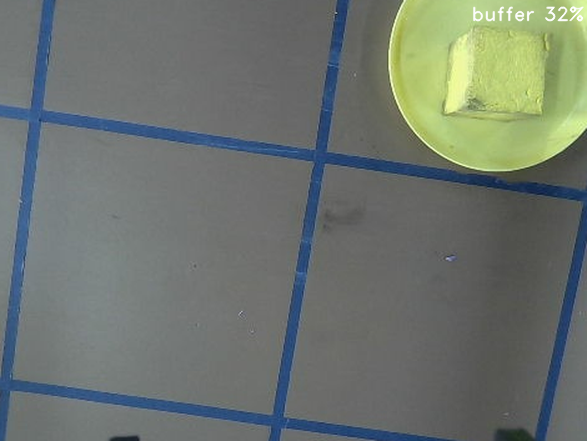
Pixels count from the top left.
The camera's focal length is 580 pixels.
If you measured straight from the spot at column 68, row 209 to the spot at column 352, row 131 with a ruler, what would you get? 25.2 cm.
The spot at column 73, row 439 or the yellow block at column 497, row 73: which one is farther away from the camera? The spot at column 73, row 439.
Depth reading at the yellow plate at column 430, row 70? 49.1 cm.
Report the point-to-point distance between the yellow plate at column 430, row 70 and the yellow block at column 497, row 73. 7.1 cm.
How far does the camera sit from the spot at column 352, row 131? 49.4 cm.
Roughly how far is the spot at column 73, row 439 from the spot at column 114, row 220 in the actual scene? 20.1 cm.
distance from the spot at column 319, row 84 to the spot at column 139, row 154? 16.3 cm.
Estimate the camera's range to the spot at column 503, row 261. 51.0 cm.
